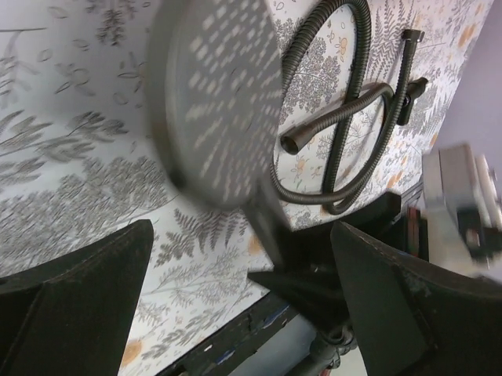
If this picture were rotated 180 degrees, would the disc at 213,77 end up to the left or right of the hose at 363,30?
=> right
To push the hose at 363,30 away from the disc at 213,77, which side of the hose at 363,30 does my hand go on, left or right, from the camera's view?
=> left
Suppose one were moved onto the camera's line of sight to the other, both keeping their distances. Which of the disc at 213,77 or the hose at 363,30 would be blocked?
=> the hose
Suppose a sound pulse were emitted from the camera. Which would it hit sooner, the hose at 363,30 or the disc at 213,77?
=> the disc
